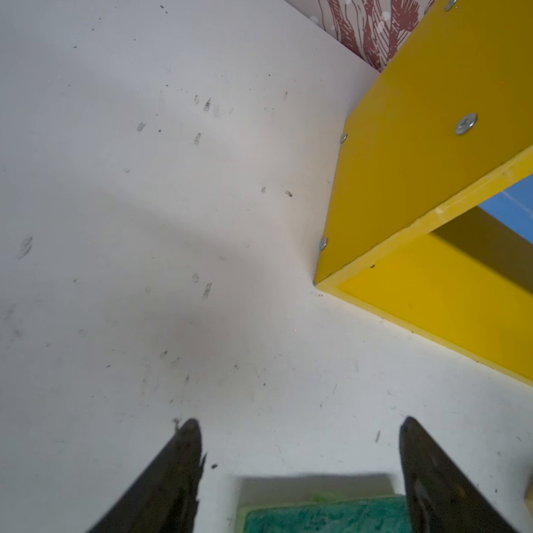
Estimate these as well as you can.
Distance from the claw tips to the green sponge at (379,515) is estimated at 13.8 cm.
